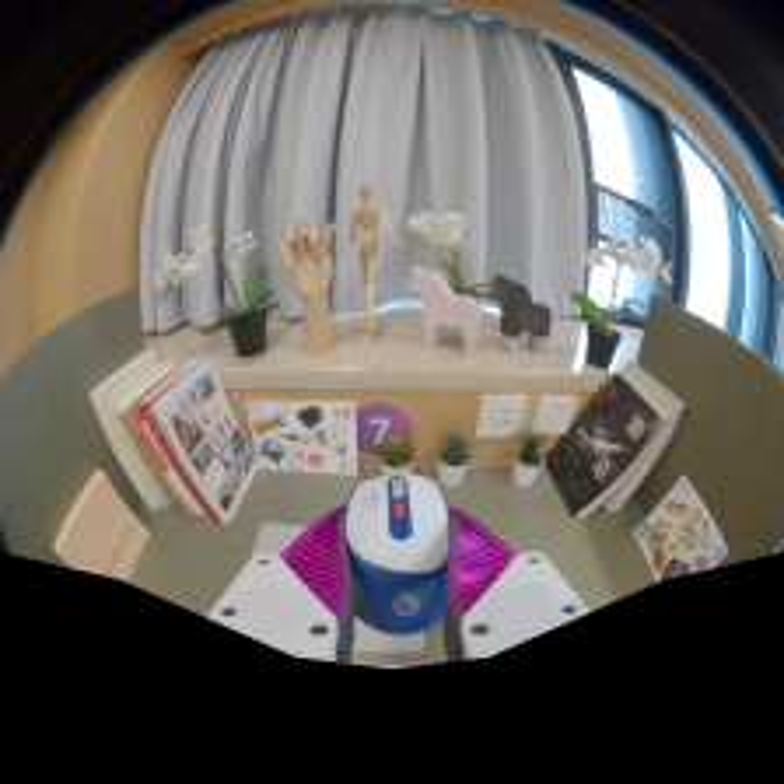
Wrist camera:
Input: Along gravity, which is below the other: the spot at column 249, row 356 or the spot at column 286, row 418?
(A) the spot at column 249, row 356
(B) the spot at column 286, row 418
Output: B
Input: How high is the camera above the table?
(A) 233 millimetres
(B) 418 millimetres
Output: B
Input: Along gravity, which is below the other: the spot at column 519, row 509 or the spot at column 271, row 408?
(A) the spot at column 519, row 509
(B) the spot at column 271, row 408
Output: A
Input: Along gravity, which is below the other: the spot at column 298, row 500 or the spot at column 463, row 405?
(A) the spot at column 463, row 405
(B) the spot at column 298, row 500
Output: B
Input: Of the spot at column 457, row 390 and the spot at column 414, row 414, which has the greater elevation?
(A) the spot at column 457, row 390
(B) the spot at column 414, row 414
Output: A
